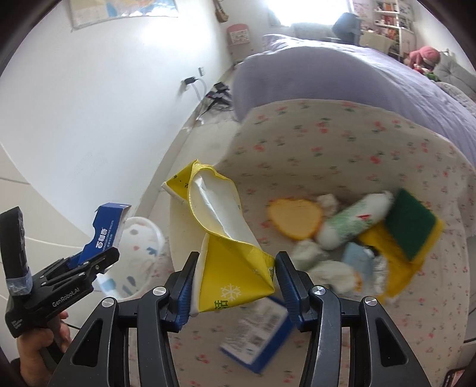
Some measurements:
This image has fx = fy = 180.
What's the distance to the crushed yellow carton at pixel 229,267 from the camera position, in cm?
9.2 cm
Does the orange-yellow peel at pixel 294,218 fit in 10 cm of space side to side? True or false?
true
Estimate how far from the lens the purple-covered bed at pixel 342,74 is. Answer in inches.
5.9 in
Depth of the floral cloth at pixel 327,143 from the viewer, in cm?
18.7 cm
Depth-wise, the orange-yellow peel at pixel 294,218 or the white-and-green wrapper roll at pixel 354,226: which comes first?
the white-and-green wrapper roll
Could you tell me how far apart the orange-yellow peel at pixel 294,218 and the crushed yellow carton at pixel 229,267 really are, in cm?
17.2 cm
